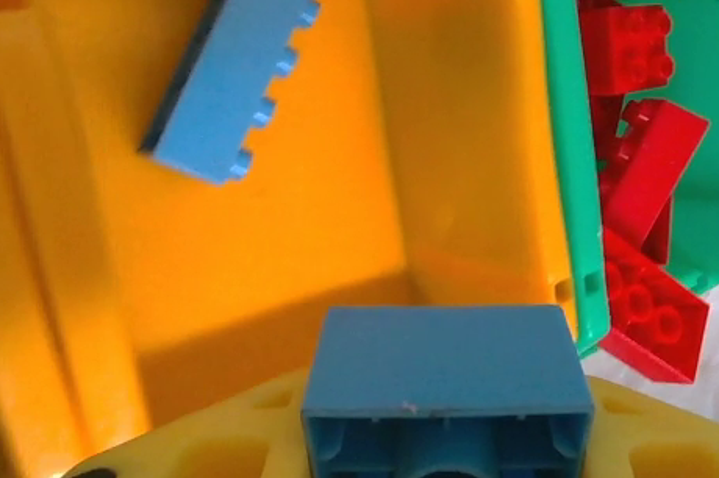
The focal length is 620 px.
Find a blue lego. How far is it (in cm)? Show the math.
Pixel: (447, 416)
Edge pixels: (305, 429), (588, 429)
Size in pixels = 588 - 305 = 283 px
Physical size: about 3.1 cm
Distance from the camera = focal length * physical size / size in pixels = 620 * 3.1 / 283 = 6.8 cm
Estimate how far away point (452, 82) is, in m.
0.186
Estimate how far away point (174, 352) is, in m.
0.189
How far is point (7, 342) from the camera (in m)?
0.102
